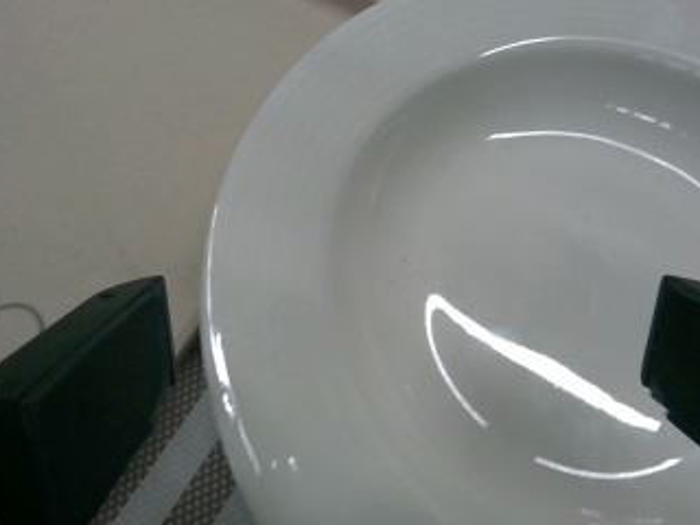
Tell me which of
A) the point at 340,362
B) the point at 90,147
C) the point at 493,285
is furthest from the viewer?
the point at 90,147

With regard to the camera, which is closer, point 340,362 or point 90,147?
point 340,362

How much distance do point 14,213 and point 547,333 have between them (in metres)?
0.171

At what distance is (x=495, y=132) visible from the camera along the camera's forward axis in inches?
6.09

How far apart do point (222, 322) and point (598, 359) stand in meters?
0.104

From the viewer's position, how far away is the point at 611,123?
0.155 meters

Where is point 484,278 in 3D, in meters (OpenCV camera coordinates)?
(0.040, 0.005, 0.142)

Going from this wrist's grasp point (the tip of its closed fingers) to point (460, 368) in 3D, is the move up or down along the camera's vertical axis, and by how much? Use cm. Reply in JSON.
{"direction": "down", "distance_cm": 2.3}

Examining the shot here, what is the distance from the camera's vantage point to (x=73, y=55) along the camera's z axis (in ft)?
0.598

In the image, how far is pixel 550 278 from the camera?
0.142 meters

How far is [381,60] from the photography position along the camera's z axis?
0.142m

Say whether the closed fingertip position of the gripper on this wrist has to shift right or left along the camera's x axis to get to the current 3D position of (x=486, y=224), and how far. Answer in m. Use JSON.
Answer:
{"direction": "right", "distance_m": 0.031}

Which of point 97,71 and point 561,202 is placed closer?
point 561,202

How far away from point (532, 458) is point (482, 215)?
71 mm

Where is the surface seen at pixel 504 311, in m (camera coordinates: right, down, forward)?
(0.045, 0.014, 0.138)

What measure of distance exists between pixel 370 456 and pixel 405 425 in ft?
0.065

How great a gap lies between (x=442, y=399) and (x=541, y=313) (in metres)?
0.039

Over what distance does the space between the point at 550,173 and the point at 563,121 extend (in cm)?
1.9

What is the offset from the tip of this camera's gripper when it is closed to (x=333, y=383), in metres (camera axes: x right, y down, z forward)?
(-0.016, 0.022, 0.000)

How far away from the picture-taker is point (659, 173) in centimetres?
15.2

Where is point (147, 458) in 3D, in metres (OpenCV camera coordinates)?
(-0.054, 0.052, 0.128)

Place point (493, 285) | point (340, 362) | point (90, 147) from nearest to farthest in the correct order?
point (340, 362)
point (493, 285)
point (90, 147)

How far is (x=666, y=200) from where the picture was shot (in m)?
0.150

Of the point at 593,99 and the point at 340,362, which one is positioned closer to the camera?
the point at 340,362

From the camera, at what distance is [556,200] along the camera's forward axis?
0.495ft

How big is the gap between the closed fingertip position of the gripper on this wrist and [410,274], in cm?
3.0

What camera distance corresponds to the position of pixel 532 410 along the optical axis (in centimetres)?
12.8
